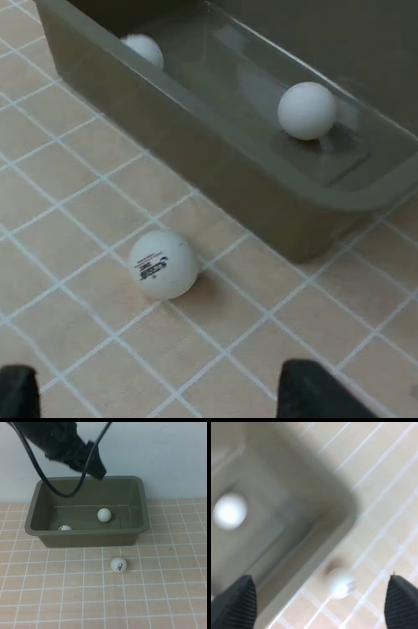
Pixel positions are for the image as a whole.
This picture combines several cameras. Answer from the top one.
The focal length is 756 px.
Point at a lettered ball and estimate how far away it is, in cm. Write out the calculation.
Pixel: (162, 265)
Edges: (140, 237), (186, 293)
Size in pixels = √((186 − 140)² + (293 − 237)²) = 72 px
Real size ≈ 4.1 cm
Depth = focal length × real size ÷ size in pixels = 756 × 4.1 ÷ 72 = 43.0 cm
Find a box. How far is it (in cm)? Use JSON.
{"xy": [187, 149], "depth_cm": 47.6}
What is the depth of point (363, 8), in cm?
54.5
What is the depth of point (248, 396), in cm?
41.0
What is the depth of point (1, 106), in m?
0.55
